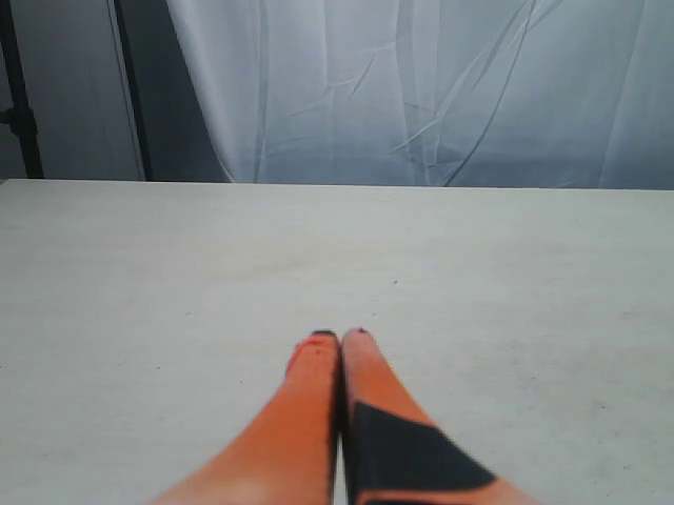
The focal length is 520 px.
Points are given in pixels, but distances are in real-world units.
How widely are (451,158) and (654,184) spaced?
30.7cm

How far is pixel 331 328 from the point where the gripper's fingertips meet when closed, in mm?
319

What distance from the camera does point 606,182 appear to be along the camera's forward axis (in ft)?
2.58

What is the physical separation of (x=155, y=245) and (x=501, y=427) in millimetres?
379

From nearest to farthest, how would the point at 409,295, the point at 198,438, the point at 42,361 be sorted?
the point at 198,438 < the point at 42,361 < the point at 409,295

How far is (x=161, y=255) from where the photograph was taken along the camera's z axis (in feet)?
1.74

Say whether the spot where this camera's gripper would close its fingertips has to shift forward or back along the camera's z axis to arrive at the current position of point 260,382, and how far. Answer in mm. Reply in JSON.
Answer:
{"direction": "forward", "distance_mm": 260}

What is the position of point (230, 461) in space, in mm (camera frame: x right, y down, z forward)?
(-14, 30, 68)

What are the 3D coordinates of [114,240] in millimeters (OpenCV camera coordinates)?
(-235, 12, 555)

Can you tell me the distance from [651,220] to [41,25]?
1.01 m

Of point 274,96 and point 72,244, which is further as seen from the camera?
point 274,96

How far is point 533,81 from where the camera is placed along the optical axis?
720 millimetres

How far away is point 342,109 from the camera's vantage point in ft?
2.43

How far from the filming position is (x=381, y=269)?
0.52 metres

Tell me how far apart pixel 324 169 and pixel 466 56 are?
0.25m

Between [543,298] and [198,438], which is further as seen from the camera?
[543,298]

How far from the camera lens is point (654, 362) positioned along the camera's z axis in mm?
410

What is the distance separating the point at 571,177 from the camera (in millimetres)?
785

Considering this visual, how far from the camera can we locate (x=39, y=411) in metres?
0.35

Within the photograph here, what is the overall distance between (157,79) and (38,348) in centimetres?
72.3

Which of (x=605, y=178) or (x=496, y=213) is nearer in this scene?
(x=496, y=213)

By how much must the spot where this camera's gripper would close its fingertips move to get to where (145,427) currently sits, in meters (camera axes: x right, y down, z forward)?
(-0.126, 0.098, 0.223)

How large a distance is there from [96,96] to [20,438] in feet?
2.71

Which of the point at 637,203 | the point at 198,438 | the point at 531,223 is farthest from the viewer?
the point at 637,203

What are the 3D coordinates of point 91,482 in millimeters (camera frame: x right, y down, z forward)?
(-143, 149, 307)

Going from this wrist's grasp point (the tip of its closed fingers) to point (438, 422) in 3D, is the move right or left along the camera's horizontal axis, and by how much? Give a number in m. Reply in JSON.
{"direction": "right", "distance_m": 0.068}

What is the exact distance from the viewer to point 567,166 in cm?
77.7
